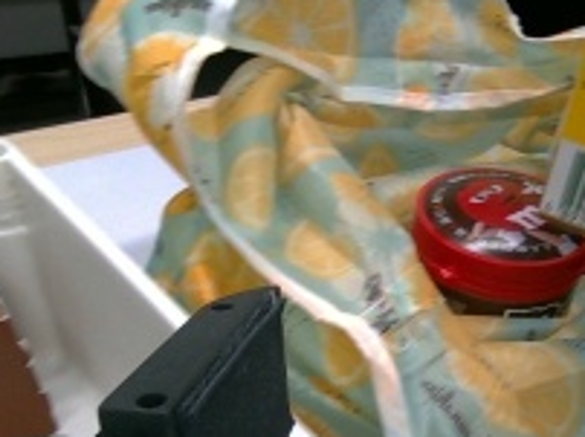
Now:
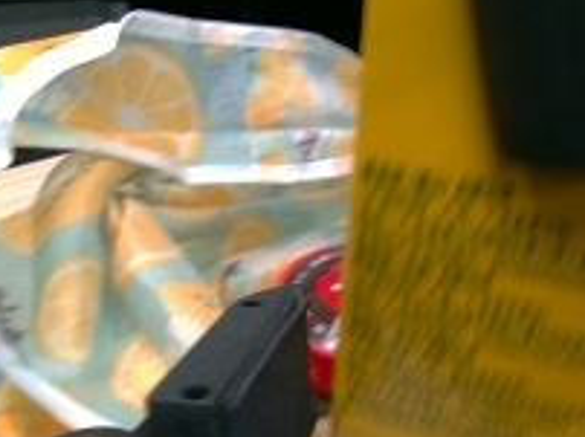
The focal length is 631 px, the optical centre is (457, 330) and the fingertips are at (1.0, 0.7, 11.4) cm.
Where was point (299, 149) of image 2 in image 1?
[439, 80]
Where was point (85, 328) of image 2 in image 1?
[265, 203]
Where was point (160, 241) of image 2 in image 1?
[324, 141]
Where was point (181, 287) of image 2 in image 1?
[346, 179]
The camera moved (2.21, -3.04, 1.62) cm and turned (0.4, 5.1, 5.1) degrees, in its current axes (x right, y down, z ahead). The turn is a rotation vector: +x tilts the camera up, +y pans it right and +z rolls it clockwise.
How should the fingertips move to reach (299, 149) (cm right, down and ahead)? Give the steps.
Match in image 1: (439, 80)
Lens distortion: small
Corrected for the turn = (439, 80) rotated by (-0.4, -5.1, -5.1) degrees = (361, 88)
Shift in x = 361 − 299 = 62 px
Pixels from centre = 361 − 457 = -96 px
Depth = (focal length × move right − pixels from centre × move ahead) / shift = (631 × 2.21 − (-96) × 1.62) / 62 = (1394.51 − (-155.52)) / 62 = 1550.03 / 62 = 25.0 cm
Right of the camera = (x − centre x) × depth / focal length = (299 − 457) × 25.0 / 631 = -6.3 cm
Down from the camera = (y − centre y) × depth / focal length = (149 − 330) × 25.0 / 631 = -7.2 cm
From the fingertips = (right, down, depth) − fingertips = (-6.3, -7.2, 25.0) − (1.0, 0.7, 11.4) = (-7.3, -7.9, 13.6) cm
Between the fingers? no
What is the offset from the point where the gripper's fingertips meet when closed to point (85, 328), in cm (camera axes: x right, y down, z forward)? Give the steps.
Match in image 1: (265, 203)
Lens distortion: small
Corrected for the turn = (265, 203) rotated by (-0.4, -5.1, -5.1) degrees = (191, 224)
Shift in x = 191 − 85 = 106 px
Pixels from centre = 191 − 457 = -266 px
Depth = (focal length × move right − pixels from centre × move ahead) / shift = (631 × 2.21 − (-266) × 1.62) / 106 = (1394.51 − (-430.92)) / 106 = 1825.43 / 106 = 17.2 cm
Right of the camera = (x − centre x) × depth / focal length = (85 − 457) × 17.2 / 631 = -10.1 cm
Down from the camera = (y − centre y) × depth / focal length = (328 − 330) × 17.2 / 631 = -0.1 cm
From the fingertips = (right, down, depth) − fingertips = (-10.1, -0.1, 17.2) − (1.0, 0.7, 11.4) = (-11.1, -0.8, 5.8) cm
Between the fingers? no
